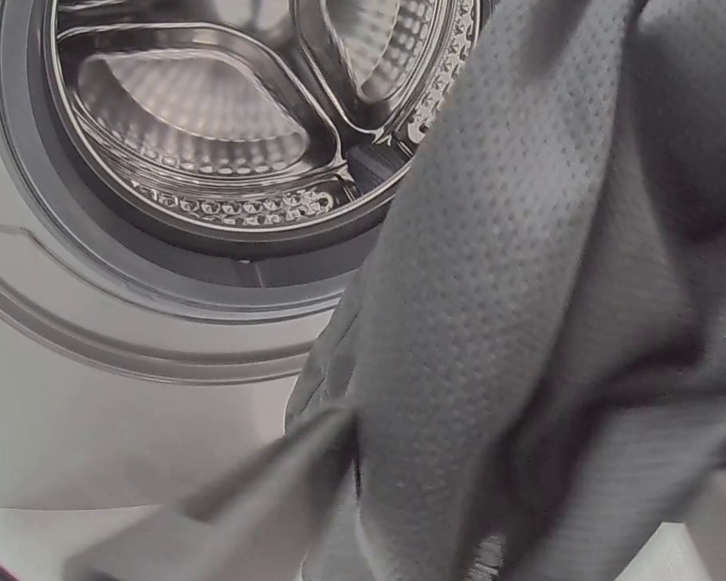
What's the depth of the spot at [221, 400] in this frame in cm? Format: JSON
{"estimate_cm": 34.8}
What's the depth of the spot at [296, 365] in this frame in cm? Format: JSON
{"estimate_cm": 35.7}
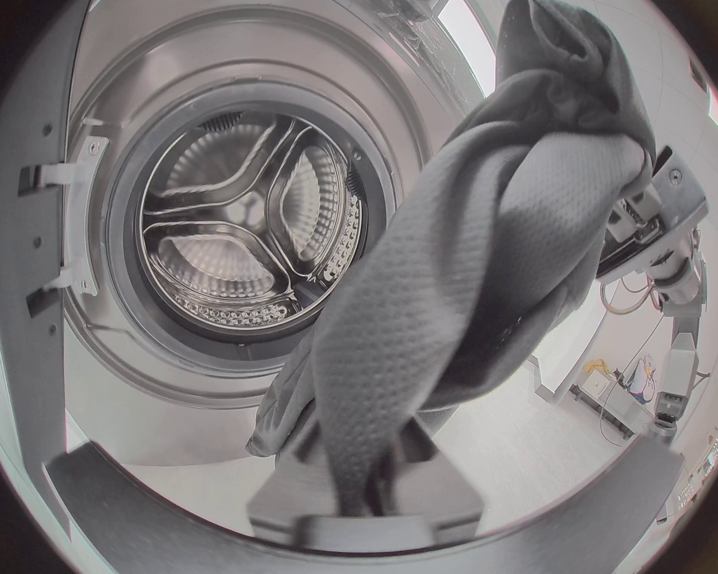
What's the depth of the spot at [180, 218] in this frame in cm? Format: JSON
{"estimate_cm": 31.1}
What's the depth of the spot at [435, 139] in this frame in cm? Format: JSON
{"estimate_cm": 21.4}
